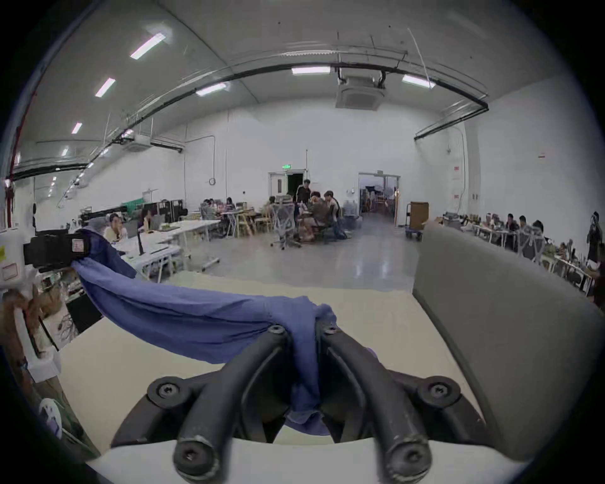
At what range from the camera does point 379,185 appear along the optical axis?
6523 mm

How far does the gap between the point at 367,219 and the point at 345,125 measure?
391.4 cm

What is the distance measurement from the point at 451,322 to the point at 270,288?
115.1 centimetres

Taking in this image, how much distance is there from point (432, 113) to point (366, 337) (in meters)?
9.043

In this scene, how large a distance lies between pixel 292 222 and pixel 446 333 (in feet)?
11.157

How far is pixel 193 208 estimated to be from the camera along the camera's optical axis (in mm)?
7481

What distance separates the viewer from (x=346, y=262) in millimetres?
3237

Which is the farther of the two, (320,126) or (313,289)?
(320,126)

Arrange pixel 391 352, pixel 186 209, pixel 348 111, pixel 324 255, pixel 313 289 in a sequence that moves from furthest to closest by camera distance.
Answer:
pixel 186 209
pixel 348 111
pixel 324 255
pixel 313 289
pixel 391 352

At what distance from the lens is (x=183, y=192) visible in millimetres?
7342

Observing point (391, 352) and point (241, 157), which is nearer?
point (391, 352)

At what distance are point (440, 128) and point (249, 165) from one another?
7228 mm

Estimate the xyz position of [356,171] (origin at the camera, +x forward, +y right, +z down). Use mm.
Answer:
(6320, 2070, -2703)

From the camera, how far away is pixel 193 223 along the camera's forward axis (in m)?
2.657

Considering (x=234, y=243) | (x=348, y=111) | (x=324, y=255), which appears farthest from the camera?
(x=348, y=111)

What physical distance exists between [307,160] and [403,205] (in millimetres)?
4222

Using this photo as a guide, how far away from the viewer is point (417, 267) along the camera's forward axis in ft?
3.471

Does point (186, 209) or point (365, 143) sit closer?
point (365, 143)

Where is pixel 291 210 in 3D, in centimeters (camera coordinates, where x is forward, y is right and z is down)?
(369.4, -23.2, -65.9)

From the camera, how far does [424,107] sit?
481.9cm

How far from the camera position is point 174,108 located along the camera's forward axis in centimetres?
477.2

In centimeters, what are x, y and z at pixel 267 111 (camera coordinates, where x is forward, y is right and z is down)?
(603.5, -146.1, -540.3)

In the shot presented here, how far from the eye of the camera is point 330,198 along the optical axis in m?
4.663
